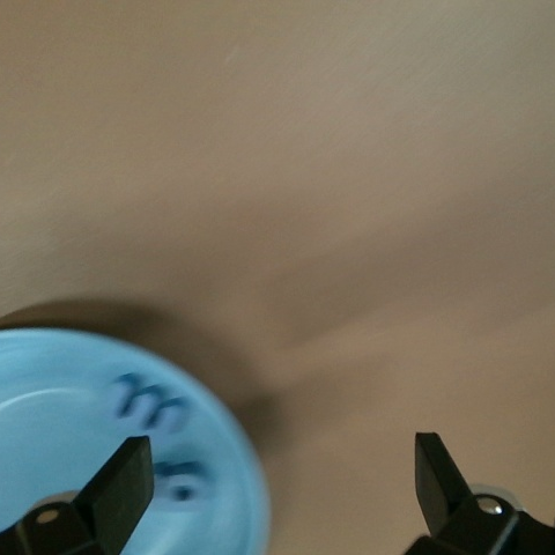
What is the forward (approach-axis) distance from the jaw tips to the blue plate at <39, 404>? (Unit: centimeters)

Roughly 5.9 cm ahead of the tips.

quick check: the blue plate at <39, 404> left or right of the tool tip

Left, as far as I can tell.

